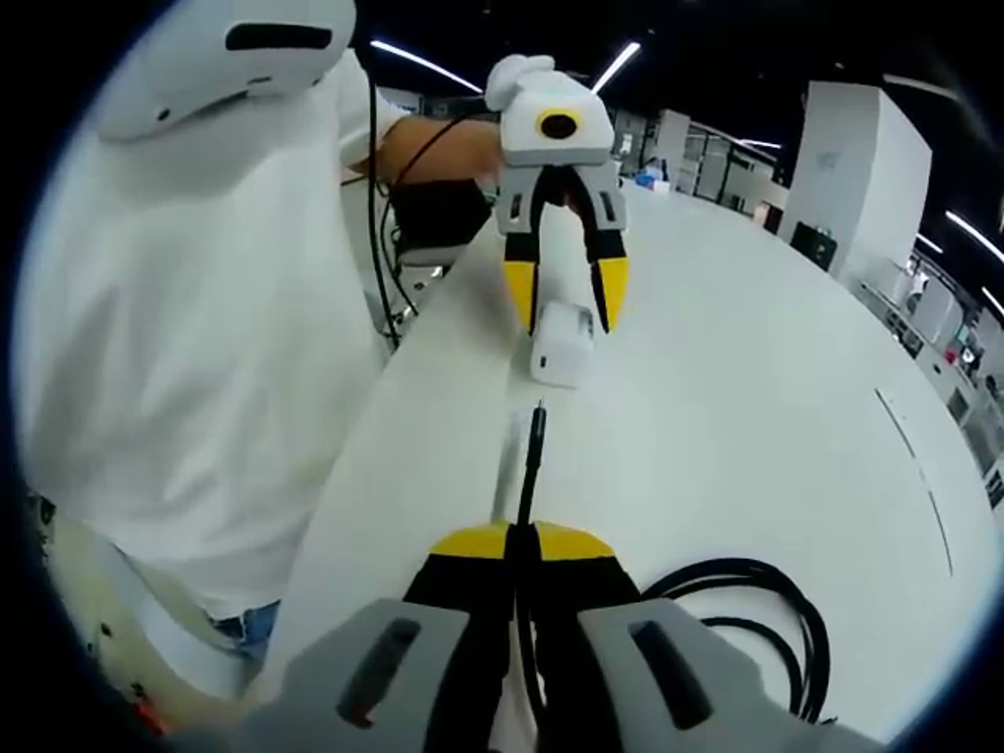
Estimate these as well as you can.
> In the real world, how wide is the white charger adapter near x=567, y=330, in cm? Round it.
It's about 4 cm across.
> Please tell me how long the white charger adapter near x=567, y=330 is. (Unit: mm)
Probably 52 mm.
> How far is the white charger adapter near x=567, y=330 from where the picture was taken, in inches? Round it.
That's 8 in.
